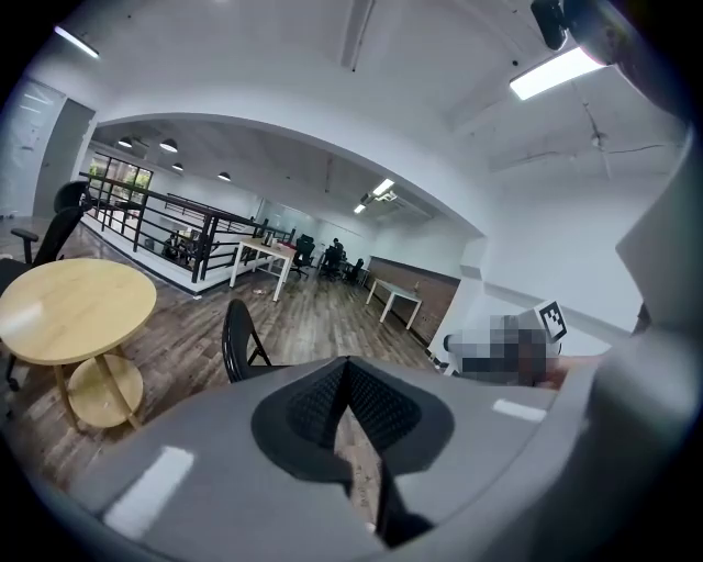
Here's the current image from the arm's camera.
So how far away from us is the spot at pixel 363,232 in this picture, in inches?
237.4 in.
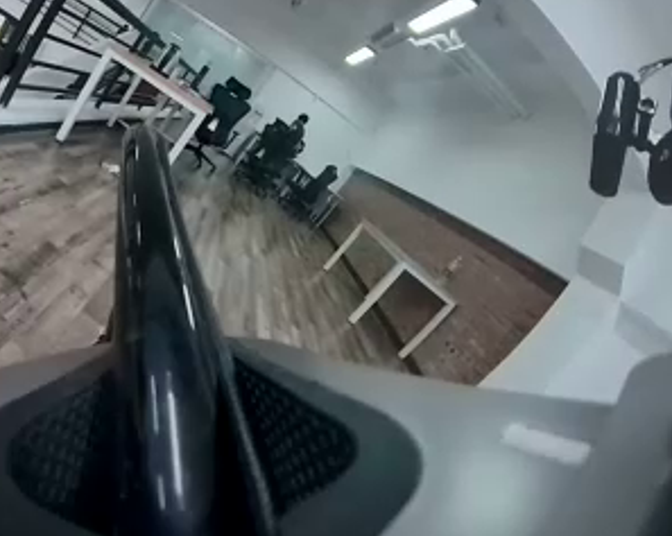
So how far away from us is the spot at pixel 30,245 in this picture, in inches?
34.6 in.
